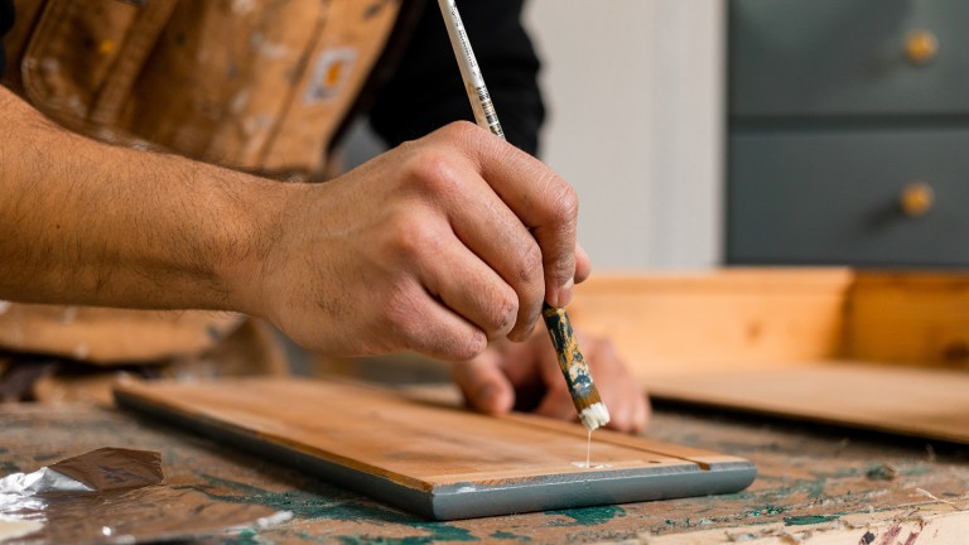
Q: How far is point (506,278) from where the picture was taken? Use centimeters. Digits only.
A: 62.2
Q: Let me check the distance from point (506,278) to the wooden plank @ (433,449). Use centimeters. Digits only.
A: 8.6
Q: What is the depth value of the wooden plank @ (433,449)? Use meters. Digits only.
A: 0.667
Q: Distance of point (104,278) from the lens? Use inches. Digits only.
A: 26.9
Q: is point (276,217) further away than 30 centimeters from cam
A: yes
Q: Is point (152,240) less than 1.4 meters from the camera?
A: yes
